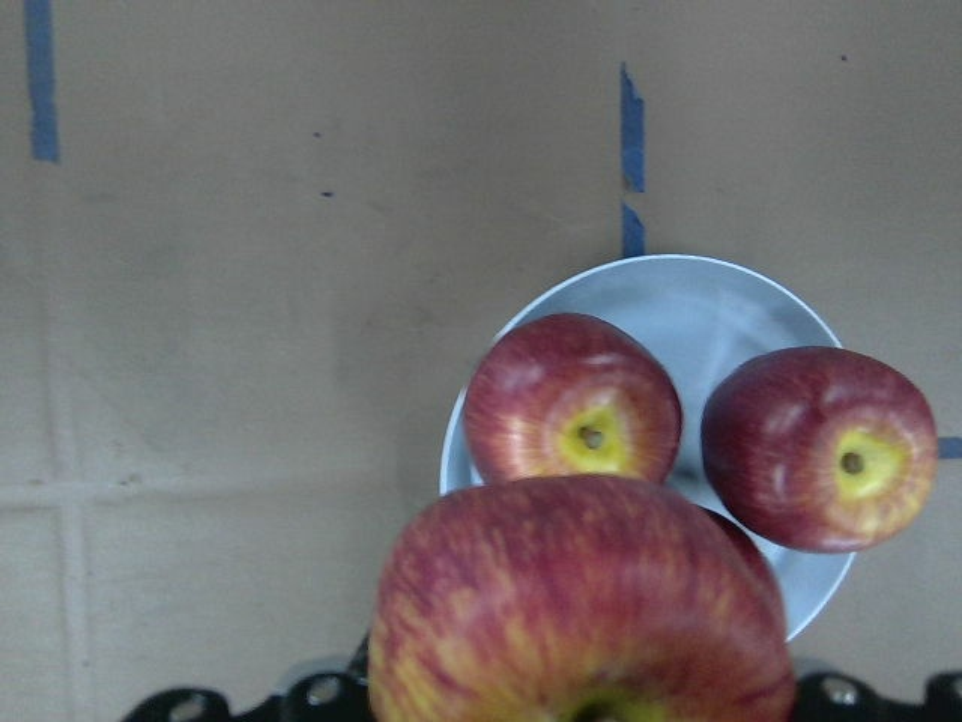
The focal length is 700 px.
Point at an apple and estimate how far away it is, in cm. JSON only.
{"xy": [819, 442], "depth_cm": 23.8}
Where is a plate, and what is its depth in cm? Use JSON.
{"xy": [707, 315], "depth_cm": 29.6}
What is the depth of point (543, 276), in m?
0.294
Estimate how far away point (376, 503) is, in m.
0.295
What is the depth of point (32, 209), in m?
0.272
